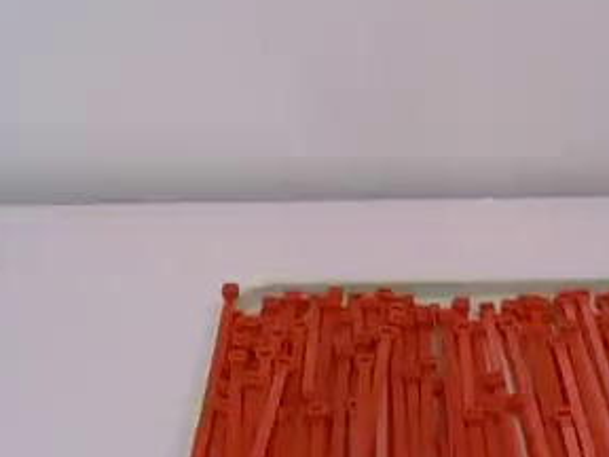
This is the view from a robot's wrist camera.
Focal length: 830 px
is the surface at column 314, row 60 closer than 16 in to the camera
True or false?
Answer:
False.
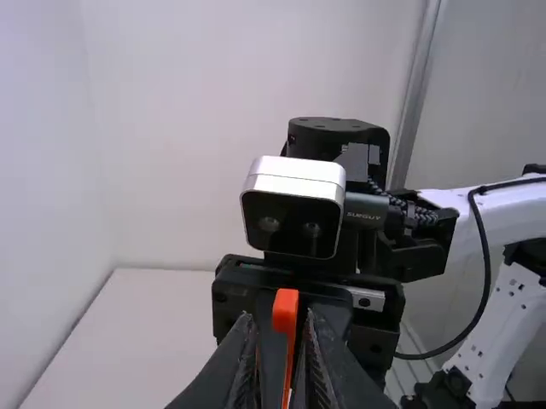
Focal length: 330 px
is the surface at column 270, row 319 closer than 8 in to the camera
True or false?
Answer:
True.
